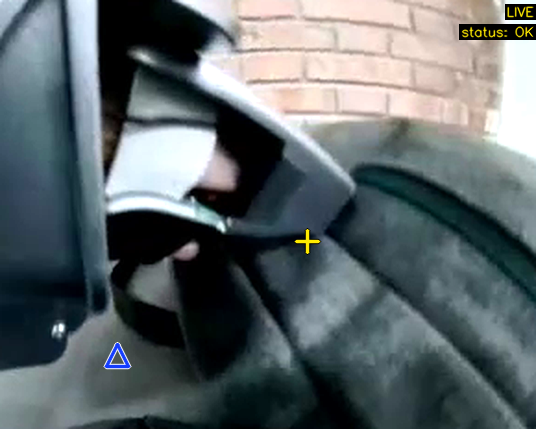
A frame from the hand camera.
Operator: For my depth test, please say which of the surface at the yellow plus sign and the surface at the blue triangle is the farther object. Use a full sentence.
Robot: Looking at the surface at the yellow plus sign and the surface at the blue triangle, the one further back is the surface at the blue triangle.
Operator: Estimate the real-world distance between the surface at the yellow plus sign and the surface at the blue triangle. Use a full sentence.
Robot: From the surface at the yellow plus sign to the surface at the blue triangle it is 16.2cm.
